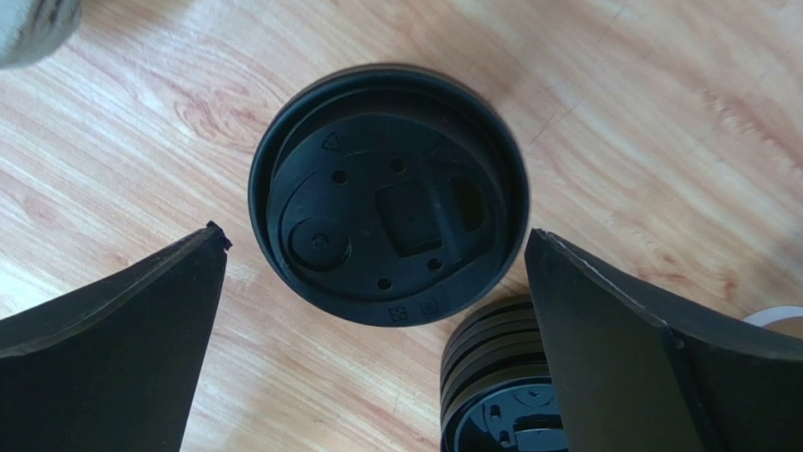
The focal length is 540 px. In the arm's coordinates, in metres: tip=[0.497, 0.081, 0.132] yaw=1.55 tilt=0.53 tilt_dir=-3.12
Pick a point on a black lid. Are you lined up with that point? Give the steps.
Black lid: pixel (389, 193)
Going straight down, the gripper lands at: (375, 224)
Error right in the image: about 0.005 m
Error up in the image: about 0.010 m
Image right, in the arm's axes = (cos(yaw), sin(yaw)) = (cos(1.55), sin(1.55)) = (0.021, 1.000)
Image up, in the arm's axes = (-sin(yaw), cos(yaw)) = (-1.000, 0.021)
Move = error right * image right + error up * image up = 0.005 * (0.021, 1.000) + 0.010 * (-1.000, 0.021) = (-0.010, 0.005) m
Target = tip + move = (0.497, 0.081) + (-0.010, 0.005) = (0.487, 0.086) m
Distance to move = sqrt((-0.010)^2 + 0.005^2) = 0.011 m
Lined up (within 0.02 m)? 0.011 < 0.02, so yes
